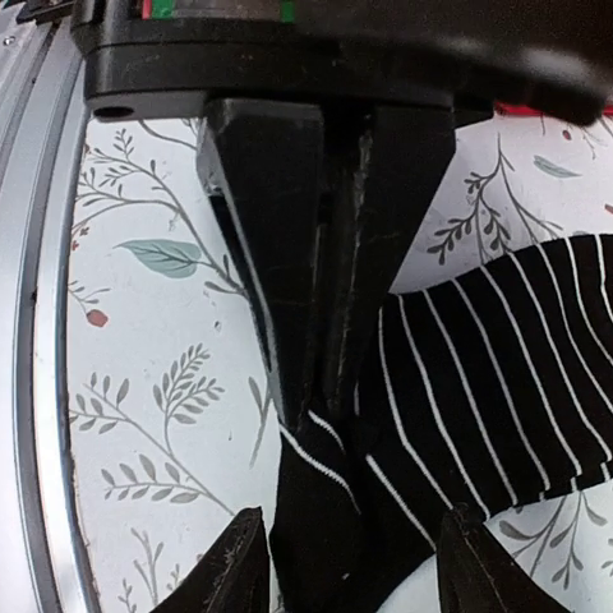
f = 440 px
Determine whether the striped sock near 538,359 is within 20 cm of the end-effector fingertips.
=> Yes.
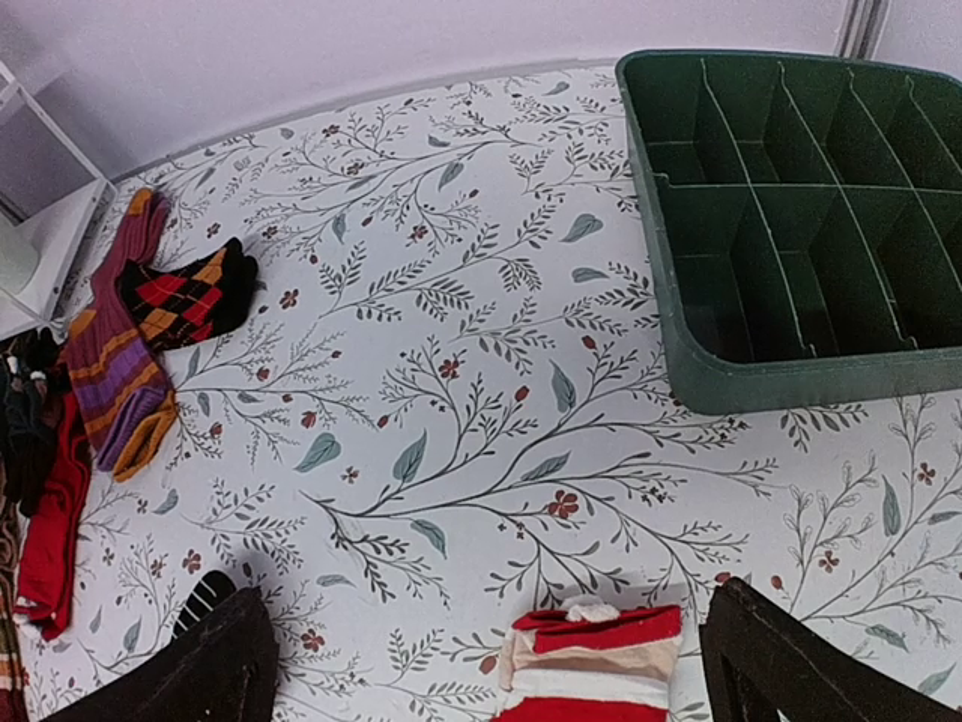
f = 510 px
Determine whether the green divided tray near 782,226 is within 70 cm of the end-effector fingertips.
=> Yes.
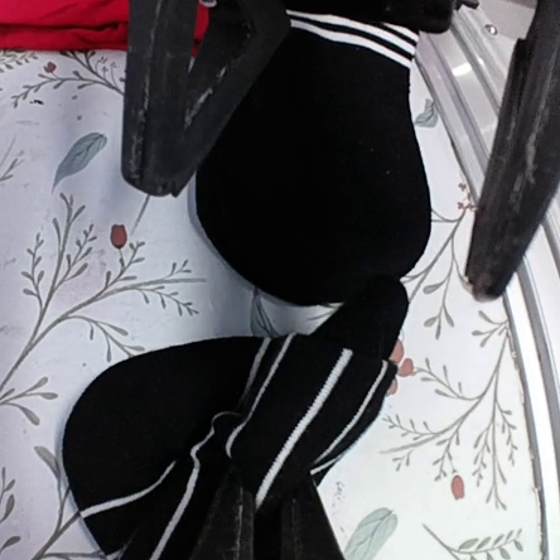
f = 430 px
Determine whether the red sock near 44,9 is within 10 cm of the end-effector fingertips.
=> No.
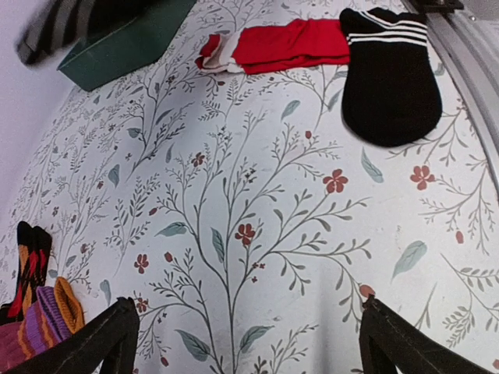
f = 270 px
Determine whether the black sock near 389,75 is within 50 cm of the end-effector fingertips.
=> Yes.
